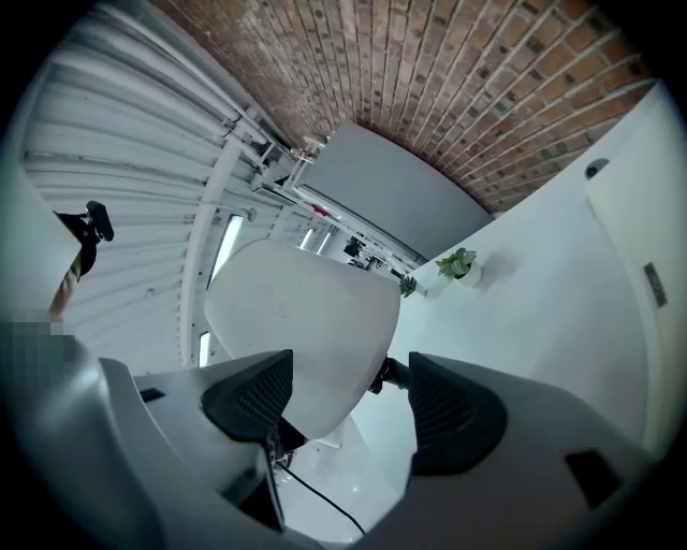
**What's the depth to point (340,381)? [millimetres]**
It's roughly 104 mm from the lens.

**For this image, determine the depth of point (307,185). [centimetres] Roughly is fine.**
The depth is 89 cm.

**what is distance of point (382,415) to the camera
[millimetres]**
The depth is 321 mm.

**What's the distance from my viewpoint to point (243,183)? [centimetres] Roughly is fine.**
That's 201 cm.

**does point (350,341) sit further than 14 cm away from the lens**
no

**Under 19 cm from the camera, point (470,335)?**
no

